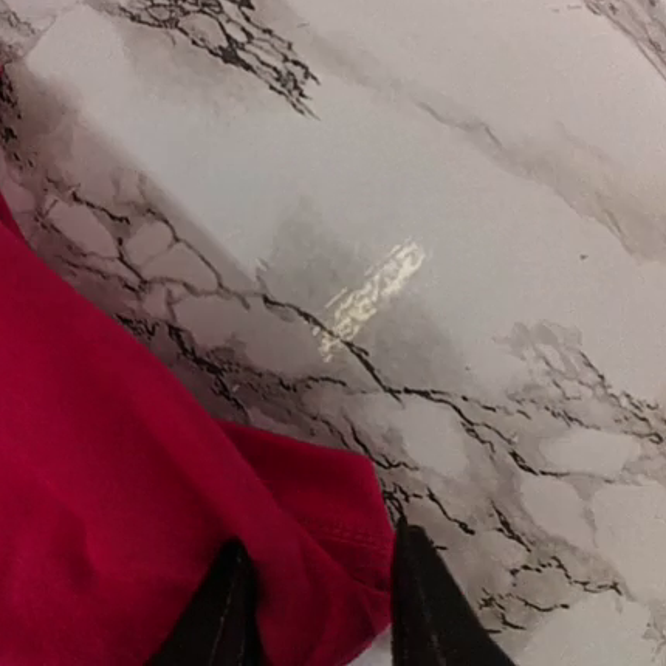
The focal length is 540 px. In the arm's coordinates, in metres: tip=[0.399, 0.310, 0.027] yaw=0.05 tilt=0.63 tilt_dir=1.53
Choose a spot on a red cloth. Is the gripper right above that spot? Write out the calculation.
Red cloth: pixel (34, 494)
Going straight down, the gripper lands at: (315, 561)
Offset right in the image ≈ -0.053 m
Offset up in the image ≈ 0.013 m
Image right, in the arm's axes = (cos(yaw), sin(yaw)) = (cos(0.05), sin(0.05)) = (0.999, 0.050)
Image up, in the arm's axes = (-sin(yaw), cos(yaw)) = (-0.050, 0.999)
Move = offset right × image right + offset up × image up = -0.053 × (0.999, 0.050) + 0.013 × (-0.050, 0.999) = (-0.054, 0.010) m
Goal = tip + move = (0.399, 0.310) + (-0.054, 0.010) = (0.345, 0.320) m
Length of the move = √((-0.054)² + 0.010²) = 0.055 m
Lined up (within 0.02 m)? 0.055 ≥ 0.02, so no
